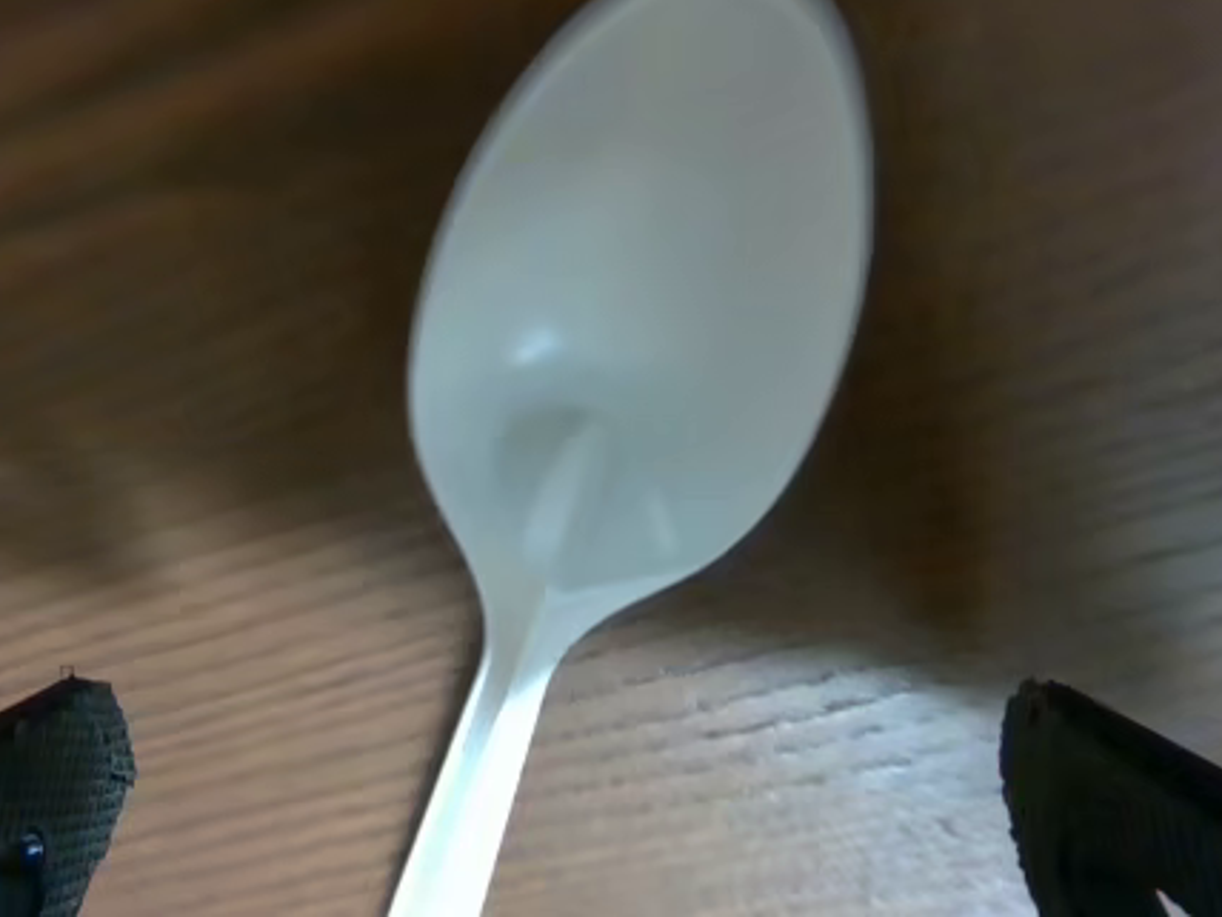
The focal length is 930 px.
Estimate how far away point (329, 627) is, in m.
0.114
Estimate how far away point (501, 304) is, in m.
0.088
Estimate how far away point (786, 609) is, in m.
0.105
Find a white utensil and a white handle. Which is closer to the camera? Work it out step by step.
White utensil: pixel (643, 278), depth ≈ 8.7 cm
White handle: pixel (446, 875), depth ≈ 12.3 cm
Depths: 8.7 < 12.3
Closer: white utensil
